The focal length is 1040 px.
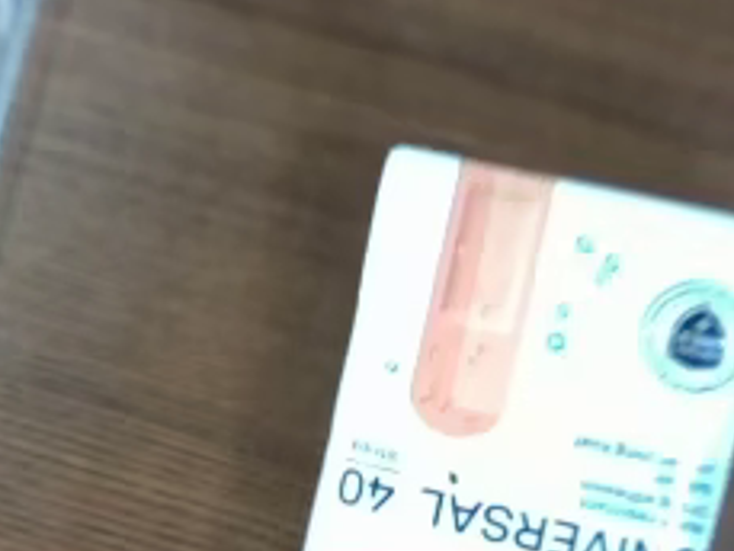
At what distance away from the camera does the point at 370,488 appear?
0.685 feet

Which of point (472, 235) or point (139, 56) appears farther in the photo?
point (139, 56)

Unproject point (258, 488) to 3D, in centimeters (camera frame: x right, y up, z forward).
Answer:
(-2.6, -5.1, 24.8)

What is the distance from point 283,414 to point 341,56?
3.43 inches

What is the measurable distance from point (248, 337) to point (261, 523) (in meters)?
0.045

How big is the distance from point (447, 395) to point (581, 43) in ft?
0.313

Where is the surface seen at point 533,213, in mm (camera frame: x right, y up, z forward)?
(33, 12, 209)

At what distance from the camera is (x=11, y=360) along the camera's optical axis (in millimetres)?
251

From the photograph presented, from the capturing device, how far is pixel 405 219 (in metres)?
0.211

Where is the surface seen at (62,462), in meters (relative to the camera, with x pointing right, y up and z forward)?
(-0.075, -0.046, 0.250)

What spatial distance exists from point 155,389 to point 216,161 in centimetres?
5.7

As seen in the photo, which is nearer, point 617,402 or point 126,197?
point 617,402

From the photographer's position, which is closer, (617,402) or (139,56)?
(617,402)

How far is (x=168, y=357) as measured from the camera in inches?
9.83

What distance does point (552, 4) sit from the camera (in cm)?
25.0

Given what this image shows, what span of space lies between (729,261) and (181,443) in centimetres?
13.1

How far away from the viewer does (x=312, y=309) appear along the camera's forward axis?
24.9 centimetres

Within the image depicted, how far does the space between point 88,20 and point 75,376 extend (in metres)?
0.087

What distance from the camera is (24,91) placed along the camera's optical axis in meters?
0.253

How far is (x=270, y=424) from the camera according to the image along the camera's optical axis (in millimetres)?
248

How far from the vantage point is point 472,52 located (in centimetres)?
25.0
